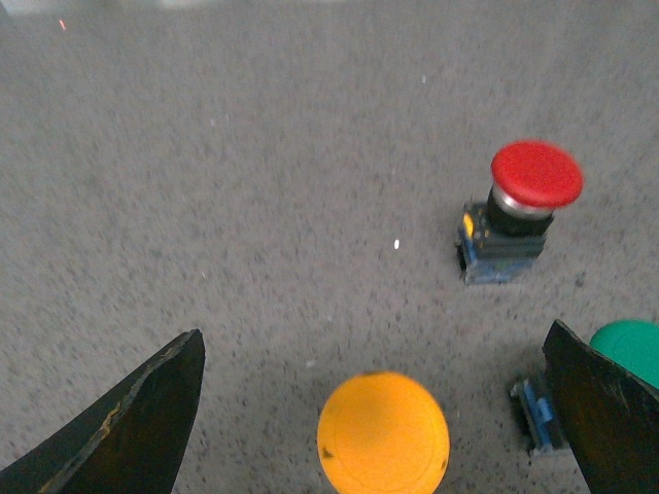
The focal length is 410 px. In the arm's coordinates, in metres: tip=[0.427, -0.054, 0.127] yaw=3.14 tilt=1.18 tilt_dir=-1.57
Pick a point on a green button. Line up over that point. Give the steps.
Green button: pixel (630, 342)
Spot straight below the gripper: (358, 380)
Gap right in the picture ≈ 0.090 m
Gap up in the picture ≈ 0.014 m
Picture right, in the arm's axes = (cos(yaw), sin(yaw)) = (cos(3.14), sin(3.14)) = (-1.000, 0.002)
Picture up, in the arm's axes = (-sin(yaw), cos(yaw)) = (-0.002, -1.000)
Move = gap right × picture right + gap up × picture up = 0.090 × (-1.000, 0.002) + 0.014 × (-0.002, -1.000) = (-0.090, -0.014) m
Target = tip + move = (0.427, -0.054) + (-0.090, -0.014) = (0.337, -0.068) m
Length of the move = √((-0.090)² + (-0.014)²) = 0.091 m
Lined up already (within 0.02 m)? 0.091 ≥ 0.02, so no
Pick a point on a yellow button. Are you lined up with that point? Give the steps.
Yellow button: pixel (383, 429)
Spot straight below the gripper: (358, 380)
Gap right in the picture ≈ 0.007 m
Gap up in the picture ≈ -0.014 m
Picture right, in the arm's axes = (cos(yaw), sin(yaw)) = (cos(3.14), sin(3.14)) = (-1.000, 0.002)
Picture up, in the arm's axes = (-sin(yaw), cos(yaw)) = (-0.002, -1.000)
Move = gap right × picture right + gap up × picture up = 0.007 × (-1.000, 0.002) + (-0.014) × (-0.002, -1.000) = (-0.007, 0.014) m
Target = tip + move = (0.427, -0.054) + (-0.007, 0.014) = (0.420, -0.040) m
Length of the move = √((-0.007)² + 0.014²) = 0.016 m
Lined up (within 0.02 m)? 0.016 < 0.02, so yes
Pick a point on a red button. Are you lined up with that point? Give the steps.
Red button: pixel (533, 172)
Spot straight below the gripper: (358, 380)
Gap right in the picture ≈ 0.077 m
Gap up in the picture ≈ 0.088 m
Picture right, in the arm's axes = (cos(yaw), sin(yaw)) = (cos(3.14), sin(3.14)) = (-1.000, 0.002)
Picture up, in the arm's axes = (-sin(yaw), cos(yaw)) = (-0.002, -1.000)
Move = gap right × picture right + gap up × picture up = 0.077 × (-1.000, 0.002) + 0.088 × (-0.002, -1.000) = (-0.077, -0.088) m
Target = tip + move = (0.427, -0.054) + (-0.077, -0.088) = (0.350, -0.142) m
Length of the move = √((-0.077)² + (-0.088)²) = 0.117 m
Lined up (within 0.02 m)? 0.117 ≥ 0.02, so no
